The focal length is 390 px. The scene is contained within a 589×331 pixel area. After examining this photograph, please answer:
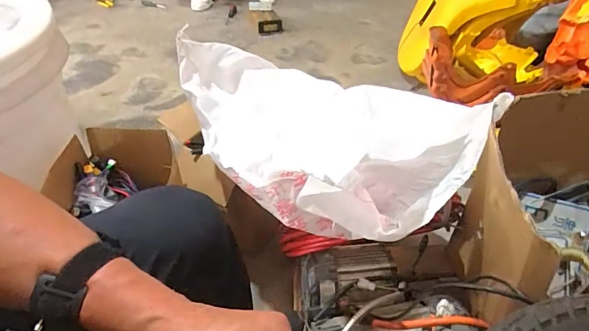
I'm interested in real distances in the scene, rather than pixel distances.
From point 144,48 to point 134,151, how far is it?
1119 mm

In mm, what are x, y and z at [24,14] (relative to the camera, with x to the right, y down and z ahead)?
(-461, -260, 718)

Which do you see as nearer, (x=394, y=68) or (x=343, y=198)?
(x=343, y=198)

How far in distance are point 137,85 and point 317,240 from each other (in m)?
1.143

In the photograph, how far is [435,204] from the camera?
537 mm

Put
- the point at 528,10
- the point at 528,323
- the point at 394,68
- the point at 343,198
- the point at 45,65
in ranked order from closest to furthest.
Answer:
the point at 528,323, the point at 343,198, the point at 45,65, the point at 528,10, the point at 394,68

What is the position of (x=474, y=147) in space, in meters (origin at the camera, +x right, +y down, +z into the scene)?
(0.262, -0.027, 0.545)

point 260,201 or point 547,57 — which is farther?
point 547,57

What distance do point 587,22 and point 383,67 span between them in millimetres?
757

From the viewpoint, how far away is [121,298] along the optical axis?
292mm

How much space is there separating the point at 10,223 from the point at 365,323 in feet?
1.456

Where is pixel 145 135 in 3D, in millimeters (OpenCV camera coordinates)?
(-276, -56, 757)

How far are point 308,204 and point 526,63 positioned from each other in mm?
1079

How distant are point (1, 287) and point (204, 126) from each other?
0.440 m

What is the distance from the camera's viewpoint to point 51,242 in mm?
307

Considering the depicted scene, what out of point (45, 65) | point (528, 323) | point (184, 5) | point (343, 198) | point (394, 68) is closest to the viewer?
point (528, 323)

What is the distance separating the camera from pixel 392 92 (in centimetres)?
69.8

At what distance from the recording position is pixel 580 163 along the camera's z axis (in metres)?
0.680

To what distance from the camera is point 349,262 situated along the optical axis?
0.687 metres

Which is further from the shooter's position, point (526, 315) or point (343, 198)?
point (343, 198)

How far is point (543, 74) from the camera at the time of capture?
1195 millimetres

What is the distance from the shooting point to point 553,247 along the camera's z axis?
387mm

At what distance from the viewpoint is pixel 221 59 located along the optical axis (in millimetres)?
712
